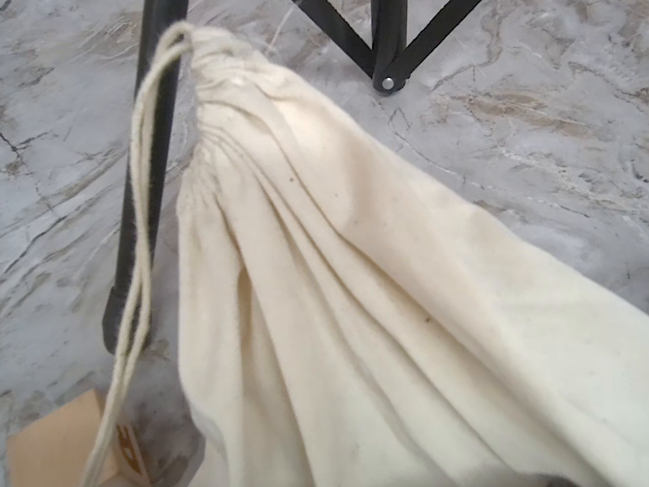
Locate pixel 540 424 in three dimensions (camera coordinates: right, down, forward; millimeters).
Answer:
(39, 31, 88)

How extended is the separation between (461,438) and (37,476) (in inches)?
4.97

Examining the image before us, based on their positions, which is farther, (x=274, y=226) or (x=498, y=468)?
(x=274, y=226)

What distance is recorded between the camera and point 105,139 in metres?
0.282

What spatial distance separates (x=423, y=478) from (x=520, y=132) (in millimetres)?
199

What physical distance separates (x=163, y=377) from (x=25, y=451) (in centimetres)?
5.2

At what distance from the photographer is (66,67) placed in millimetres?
339

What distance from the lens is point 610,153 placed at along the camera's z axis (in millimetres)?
236

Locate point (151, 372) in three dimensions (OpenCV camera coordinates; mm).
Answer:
(-70, 49, 190)

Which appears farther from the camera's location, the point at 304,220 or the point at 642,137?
the point at 642,137

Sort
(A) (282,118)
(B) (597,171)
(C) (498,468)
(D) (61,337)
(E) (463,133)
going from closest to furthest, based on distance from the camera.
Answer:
(C) (498,468)
(A) (282,118)
(D) (61,337)
(B) (597,171)
(E) (463,133)

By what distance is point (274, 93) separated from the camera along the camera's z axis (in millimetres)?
117

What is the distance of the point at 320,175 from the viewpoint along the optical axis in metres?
0.113

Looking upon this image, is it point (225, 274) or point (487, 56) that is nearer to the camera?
point (225, 274)

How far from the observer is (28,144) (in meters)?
0.287

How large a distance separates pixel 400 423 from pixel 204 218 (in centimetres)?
6.6

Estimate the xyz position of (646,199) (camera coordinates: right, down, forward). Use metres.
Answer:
(0.145, -0.018, 0.218)

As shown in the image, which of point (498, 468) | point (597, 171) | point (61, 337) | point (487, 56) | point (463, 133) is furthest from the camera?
point (487, 56)

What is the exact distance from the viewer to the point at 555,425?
0.082 m

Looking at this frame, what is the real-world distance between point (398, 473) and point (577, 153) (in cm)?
19.6

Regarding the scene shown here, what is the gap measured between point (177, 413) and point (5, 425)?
6.9 cm

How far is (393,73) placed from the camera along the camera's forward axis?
0.263 meters

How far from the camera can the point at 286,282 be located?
11.4 cm
